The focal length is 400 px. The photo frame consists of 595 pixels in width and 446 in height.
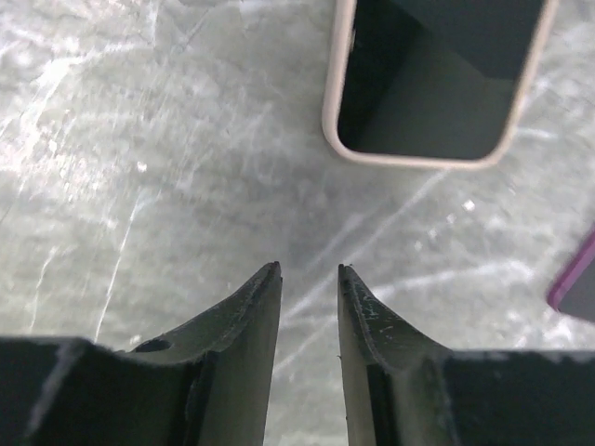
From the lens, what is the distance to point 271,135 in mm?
146

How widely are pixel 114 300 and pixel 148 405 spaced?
0.417 feet

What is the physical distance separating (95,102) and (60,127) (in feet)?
0.044

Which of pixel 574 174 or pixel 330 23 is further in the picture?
pixel 574 174

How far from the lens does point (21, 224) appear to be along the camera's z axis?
0.465 ft

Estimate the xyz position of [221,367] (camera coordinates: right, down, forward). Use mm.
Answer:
(-12, 23, 66)

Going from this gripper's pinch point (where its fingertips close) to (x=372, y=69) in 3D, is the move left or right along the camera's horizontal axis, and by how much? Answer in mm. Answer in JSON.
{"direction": "right", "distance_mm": 22}

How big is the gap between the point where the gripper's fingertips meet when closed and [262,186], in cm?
3.7

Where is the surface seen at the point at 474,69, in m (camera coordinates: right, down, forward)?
(0.067, -0.058, 0.147)

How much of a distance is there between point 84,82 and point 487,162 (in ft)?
0.504

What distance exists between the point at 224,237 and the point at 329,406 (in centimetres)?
12.0

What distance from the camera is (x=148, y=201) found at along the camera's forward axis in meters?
0.147

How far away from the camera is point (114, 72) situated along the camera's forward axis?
0.127m

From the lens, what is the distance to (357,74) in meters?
0.140

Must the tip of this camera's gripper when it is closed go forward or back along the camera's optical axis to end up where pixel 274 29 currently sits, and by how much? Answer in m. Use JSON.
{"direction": "back", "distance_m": 0.018}

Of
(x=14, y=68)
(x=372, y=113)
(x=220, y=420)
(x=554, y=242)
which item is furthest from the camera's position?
(x=554, y=242)

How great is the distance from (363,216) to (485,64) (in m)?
0.075

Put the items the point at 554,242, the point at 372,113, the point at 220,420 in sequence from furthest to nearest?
the point at 554,242 → the point at 372,113 → the point at 220,420

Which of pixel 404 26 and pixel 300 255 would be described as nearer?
pixel 404 26

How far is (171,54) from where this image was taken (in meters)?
0.128

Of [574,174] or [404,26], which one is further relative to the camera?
[574,174]

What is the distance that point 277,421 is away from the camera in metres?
0.214

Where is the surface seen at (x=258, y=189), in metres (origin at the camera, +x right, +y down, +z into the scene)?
(-0.014, -0.013, 0.154)

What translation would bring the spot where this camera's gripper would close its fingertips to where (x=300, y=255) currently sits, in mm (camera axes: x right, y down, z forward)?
(-3, -4, 22)

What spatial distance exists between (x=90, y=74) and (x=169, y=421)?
0.112m

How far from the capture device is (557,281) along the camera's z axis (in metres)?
0.213

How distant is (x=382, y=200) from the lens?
16.8 cm
